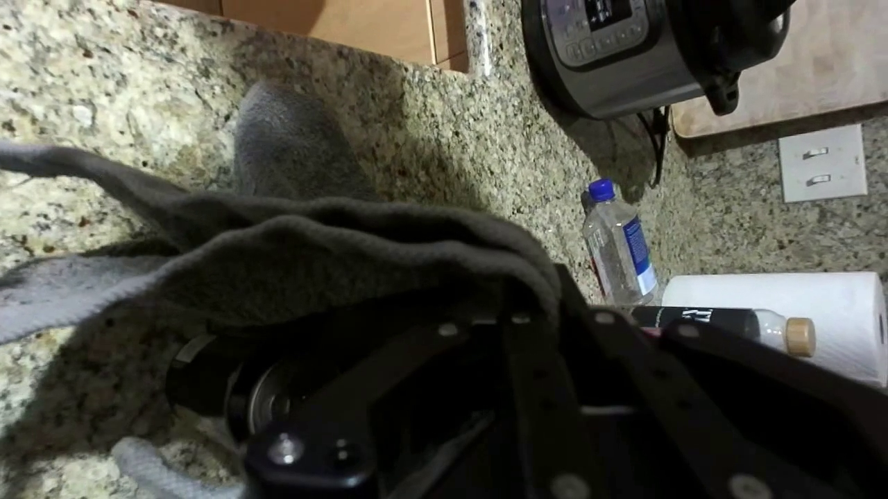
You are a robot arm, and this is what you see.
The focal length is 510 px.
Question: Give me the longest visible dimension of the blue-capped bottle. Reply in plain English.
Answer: Looks like 178 millimeters.

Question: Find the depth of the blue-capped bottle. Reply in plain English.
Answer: About 674 millimeters.

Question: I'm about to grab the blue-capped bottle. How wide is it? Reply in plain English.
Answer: My estimate is 73 millimeters.

